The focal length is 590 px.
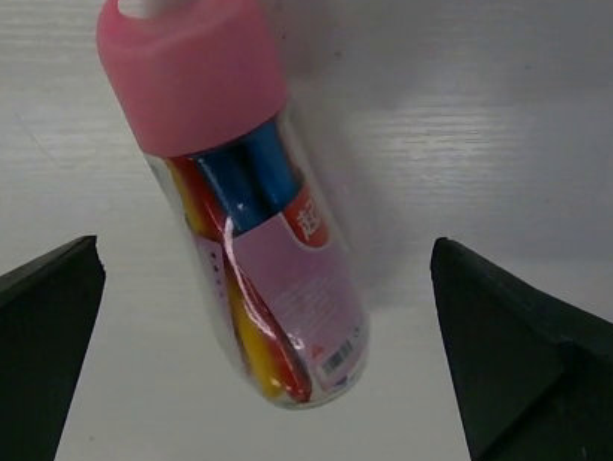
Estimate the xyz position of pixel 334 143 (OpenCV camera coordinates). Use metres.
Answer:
(0.009, -0.028, 0.188)

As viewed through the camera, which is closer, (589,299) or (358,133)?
(358,133)

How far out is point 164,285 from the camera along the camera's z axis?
0.729 ft

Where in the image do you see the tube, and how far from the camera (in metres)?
(237,182), 0.153 metres

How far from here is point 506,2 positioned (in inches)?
6.37

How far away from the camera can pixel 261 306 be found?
0.17 meters

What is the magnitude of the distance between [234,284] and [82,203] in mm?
72

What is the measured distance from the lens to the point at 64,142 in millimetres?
188

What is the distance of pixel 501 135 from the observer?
0.608 ft

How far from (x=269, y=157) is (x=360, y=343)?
0.231ft

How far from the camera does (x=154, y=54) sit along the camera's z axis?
0.440ft

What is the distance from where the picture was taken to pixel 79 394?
0.850ft

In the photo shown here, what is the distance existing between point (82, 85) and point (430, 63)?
10.7 cm

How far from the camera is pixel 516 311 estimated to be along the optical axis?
0.10m

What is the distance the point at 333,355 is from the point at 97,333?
0.355 ft

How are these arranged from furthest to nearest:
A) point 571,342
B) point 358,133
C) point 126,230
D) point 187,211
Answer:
1. point 126,230
2. point 358,133
3. point 187,211
4. point 571,342

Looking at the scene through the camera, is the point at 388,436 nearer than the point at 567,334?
No

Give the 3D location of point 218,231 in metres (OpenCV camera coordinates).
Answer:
(-0.024, 0.000, 0.160)
